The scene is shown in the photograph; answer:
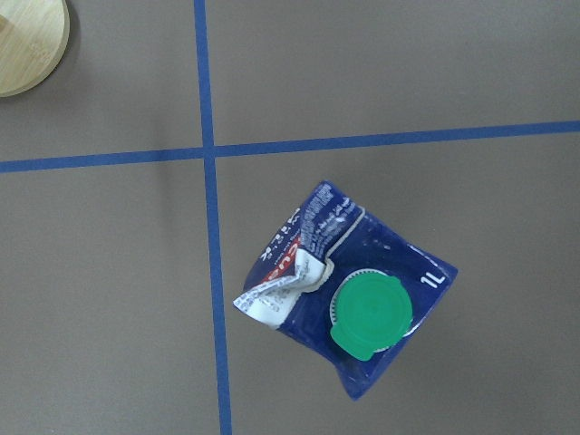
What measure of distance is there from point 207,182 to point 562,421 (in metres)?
0.371

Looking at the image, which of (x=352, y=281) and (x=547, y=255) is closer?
(x=352, y=281)

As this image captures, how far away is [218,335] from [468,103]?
299 millimetres

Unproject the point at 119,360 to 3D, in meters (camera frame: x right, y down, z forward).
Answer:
(-0.149, 0.122, 0.366)

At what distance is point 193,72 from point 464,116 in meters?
0.244

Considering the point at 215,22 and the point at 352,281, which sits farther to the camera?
the point at 215,22

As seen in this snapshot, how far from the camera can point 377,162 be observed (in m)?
0.371

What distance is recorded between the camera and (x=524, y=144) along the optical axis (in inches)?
14.61

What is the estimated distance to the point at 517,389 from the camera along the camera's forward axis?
362 mm

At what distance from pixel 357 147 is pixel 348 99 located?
0.044 m

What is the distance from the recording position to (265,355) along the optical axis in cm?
36.5

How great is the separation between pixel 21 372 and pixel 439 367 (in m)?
0.364

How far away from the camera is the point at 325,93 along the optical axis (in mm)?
374

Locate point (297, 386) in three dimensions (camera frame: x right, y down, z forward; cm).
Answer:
(0.6, 14.4, 36.4)

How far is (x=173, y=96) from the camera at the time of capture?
37.5cm

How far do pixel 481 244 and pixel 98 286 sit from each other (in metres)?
0.337

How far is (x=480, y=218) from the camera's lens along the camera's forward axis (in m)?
0.369

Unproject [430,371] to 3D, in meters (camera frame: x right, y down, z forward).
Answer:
(0.121, 0.131, 0.364)

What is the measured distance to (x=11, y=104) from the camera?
376 millimetres

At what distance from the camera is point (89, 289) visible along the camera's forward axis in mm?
368
